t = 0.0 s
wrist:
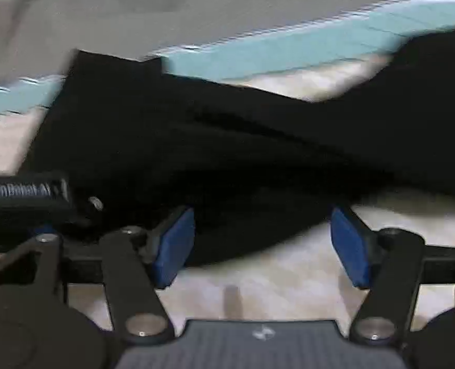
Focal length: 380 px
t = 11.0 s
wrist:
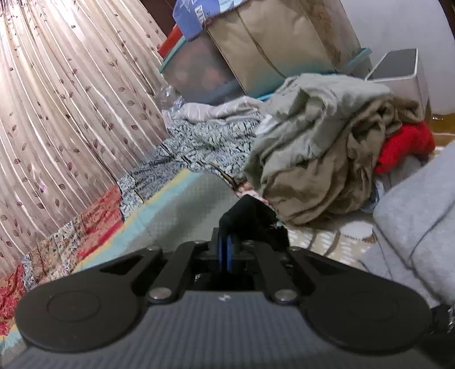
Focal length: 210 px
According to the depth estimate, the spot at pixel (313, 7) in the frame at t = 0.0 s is 40.4 centimetres from the camera.
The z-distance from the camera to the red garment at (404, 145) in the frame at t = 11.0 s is 18.6 centimetres.
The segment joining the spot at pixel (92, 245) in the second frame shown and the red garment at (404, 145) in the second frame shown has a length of 77.4 centimetres.
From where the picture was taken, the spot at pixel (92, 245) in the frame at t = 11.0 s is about 55.8 centimetres away.
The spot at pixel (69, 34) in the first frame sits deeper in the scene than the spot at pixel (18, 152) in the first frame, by 18.3 centimetres.
